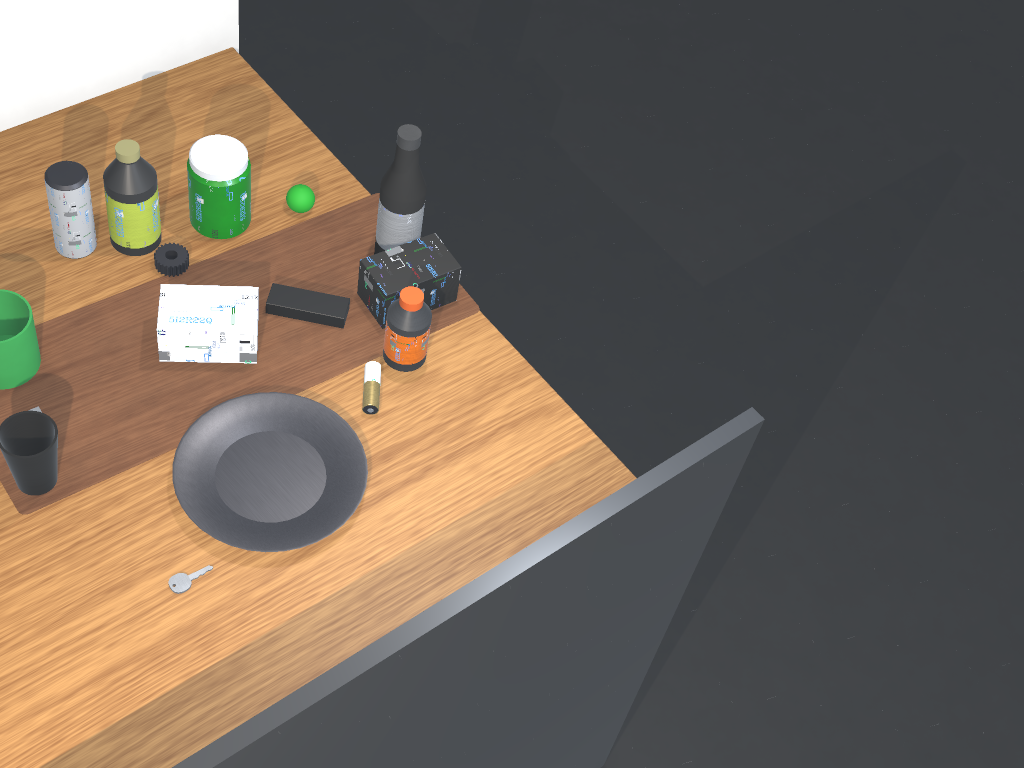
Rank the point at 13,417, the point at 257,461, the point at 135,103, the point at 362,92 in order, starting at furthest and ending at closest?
the point at 362,92, the point at 135,103, the point at 257,461, the point at 13,417

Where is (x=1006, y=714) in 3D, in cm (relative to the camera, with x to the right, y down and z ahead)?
(84.2, 56.3, 245.7)

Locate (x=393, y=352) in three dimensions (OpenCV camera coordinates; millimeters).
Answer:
(-151, -40, 1840)

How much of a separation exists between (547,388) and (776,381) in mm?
1073

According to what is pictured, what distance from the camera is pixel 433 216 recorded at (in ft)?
9.804

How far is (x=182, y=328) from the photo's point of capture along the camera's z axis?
1.775 m

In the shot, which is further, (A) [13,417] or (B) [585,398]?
(B) [585,398]

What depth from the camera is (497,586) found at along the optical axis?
4.576 ft

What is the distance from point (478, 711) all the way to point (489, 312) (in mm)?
1311

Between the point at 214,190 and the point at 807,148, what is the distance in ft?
5.843

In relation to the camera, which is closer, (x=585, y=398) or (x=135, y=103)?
(x=135, y=103)

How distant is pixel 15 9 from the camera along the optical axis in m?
1.898

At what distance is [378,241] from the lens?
76.20 inches

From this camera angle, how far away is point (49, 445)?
167.0cm

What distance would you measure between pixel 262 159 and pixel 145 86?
0.224m

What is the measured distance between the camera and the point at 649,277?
9.734ft

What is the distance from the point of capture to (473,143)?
3139mm
